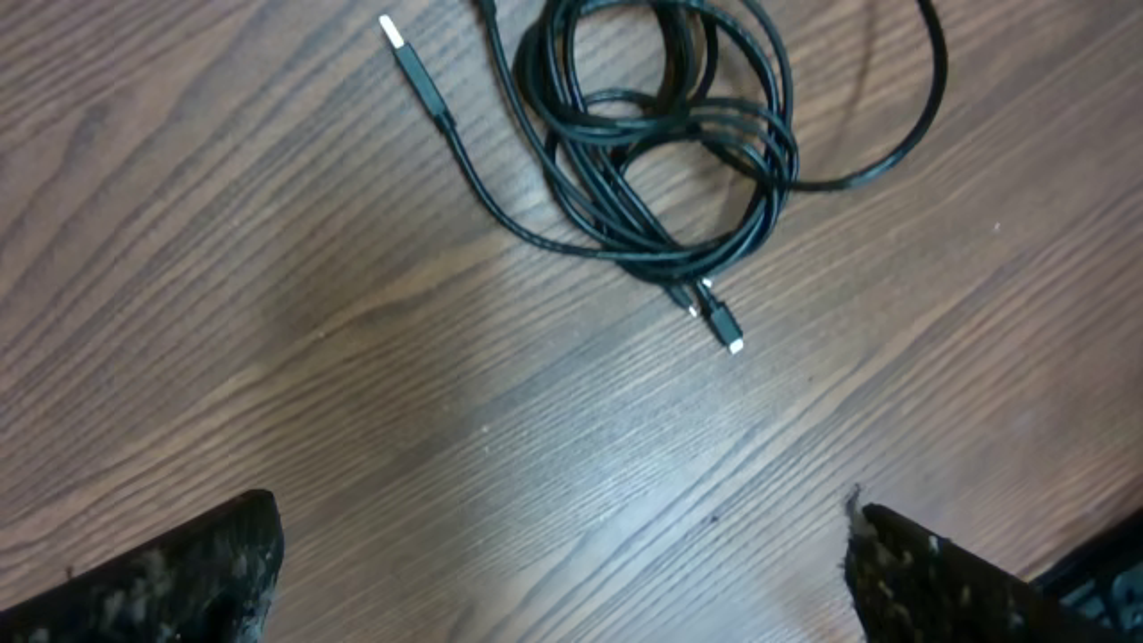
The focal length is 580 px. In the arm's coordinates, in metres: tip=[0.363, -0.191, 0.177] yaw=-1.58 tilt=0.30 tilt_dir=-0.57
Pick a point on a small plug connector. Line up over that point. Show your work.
Small plug connector: at (411, 63)
Going straight down, the gripper lands at: (509, 314)
Gap right in the image: about -0.038 m
Gap up in the image: about 0.107 m
Image right, in the arm's axes = (cos(yaw), sin(yaw)) = (cos(-1.58), sin(-1.58)) = (-0.009, -1.000)
Image up, in the arm's axes = (-sin(yaw), cos(yaw)) = (1.000, -0.009)
Move = gap right * image right + gap up * image up = -0.038 * (-0.009, -1.000) + 0.107 * (1.000, -0.009) = (0.107, 0.037) m
New position = tip + move = (0.363, -0.191) + (0.107, 0.037) = (0.470, -0.154) m
Distance to move = sqrt(0.107^2 + 0.037^2) = 0.113 m
Lined up before the move (within 0.02 m)? 0.113 >= 0.02, so no
